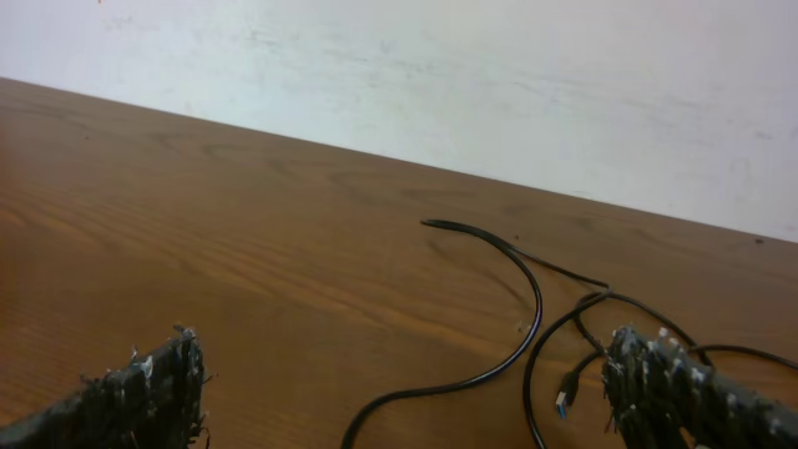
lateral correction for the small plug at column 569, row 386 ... right
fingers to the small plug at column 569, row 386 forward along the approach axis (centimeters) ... 15
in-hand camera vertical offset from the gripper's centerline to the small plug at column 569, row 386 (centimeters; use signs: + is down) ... 16
